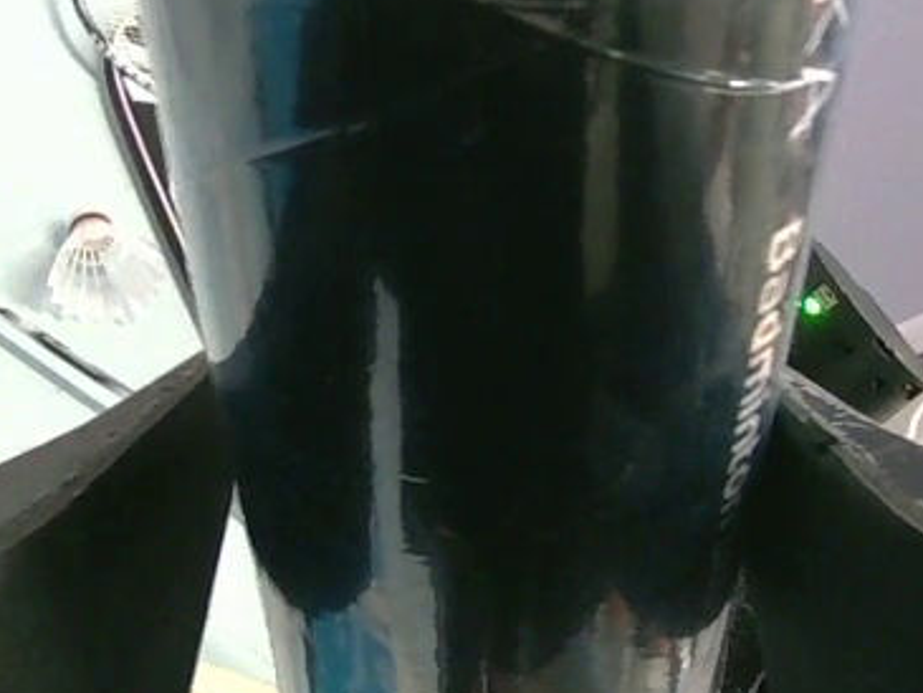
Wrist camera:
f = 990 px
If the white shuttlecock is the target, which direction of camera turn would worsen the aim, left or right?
Right.
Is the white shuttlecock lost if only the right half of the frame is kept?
Yes.
